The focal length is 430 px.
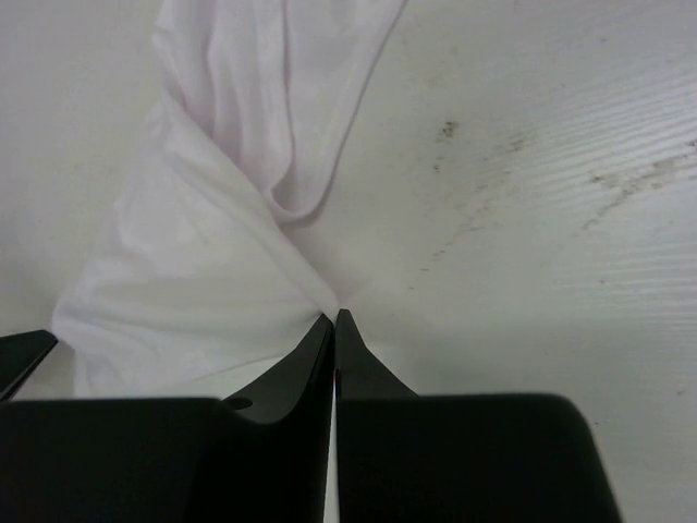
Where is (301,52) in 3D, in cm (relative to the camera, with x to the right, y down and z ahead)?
(-2.8, -12.2, 24.4)

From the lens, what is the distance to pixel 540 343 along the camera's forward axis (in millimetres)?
183

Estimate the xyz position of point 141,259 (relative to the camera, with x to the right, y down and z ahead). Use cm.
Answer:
(-14.7, -0.4, 30.0)

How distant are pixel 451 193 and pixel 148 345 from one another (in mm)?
239

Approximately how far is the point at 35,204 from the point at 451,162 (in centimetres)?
40.5

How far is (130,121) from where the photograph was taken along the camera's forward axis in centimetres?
32.6

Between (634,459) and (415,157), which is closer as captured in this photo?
(634,459)

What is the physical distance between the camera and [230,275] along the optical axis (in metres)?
0.260

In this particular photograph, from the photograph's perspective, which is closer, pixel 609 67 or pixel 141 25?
pixel 609 67

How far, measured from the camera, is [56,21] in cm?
38.1

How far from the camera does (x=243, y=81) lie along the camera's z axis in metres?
0.256

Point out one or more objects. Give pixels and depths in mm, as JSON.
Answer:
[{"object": "clothes", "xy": [196, 272], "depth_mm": 272}]

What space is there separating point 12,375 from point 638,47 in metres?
0.438

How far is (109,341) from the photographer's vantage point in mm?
329

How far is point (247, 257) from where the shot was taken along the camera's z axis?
25.4 cm

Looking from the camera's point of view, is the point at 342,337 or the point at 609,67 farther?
the point at 609,67

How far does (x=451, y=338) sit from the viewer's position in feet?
0.665

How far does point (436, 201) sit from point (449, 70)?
6.2 centimetres
